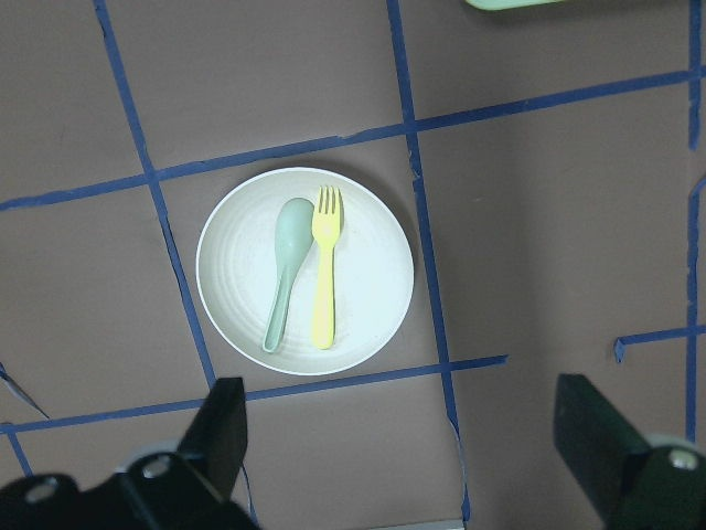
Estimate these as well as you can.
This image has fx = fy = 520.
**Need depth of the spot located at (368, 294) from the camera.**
493 mm, roughly.

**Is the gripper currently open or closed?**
It is open.

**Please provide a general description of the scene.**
A round white plate holding a pale green spoon and a yellow fork rests on a grey-brown surface marked with a grid of blue tape. Dark gripper fingers are visible at the lower left and lower right, and part of a light green object appears at the top edge.

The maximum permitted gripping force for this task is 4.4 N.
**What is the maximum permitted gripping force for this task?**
The maximum permitted gripping force is 4.4 N.

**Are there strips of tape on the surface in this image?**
Yes, strips of tape are affixed to the surface.

